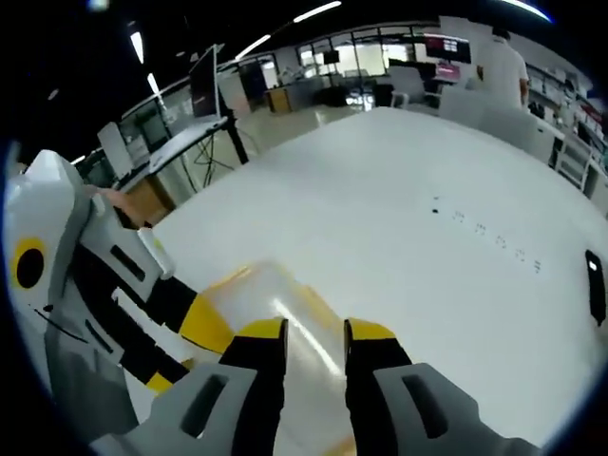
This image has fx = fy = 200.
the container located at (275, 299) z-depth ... 23.1 cm
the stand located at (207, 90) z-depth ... 43.7 cm
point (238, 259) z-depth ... 28.8 cm
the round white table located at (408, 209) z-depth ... 29.0 cm
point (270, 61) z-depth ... 381.7 cm
